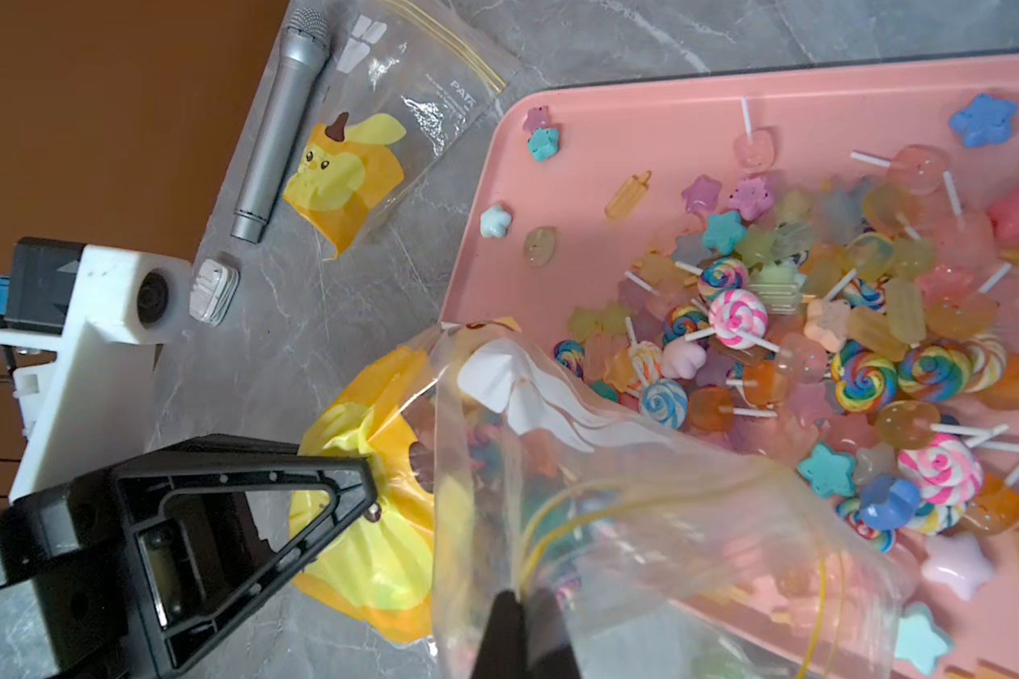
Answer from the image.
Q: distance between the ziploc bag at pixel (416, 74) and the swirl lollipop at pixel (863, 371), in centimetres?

It comes to 36.8 centimetres.

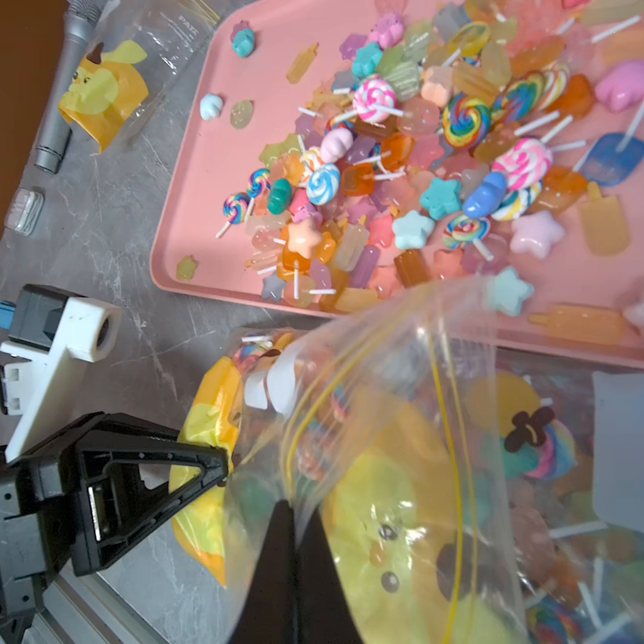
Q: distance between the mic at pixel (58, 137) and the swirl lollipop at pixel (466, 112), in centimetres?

It comes to 53.5 centimetres.

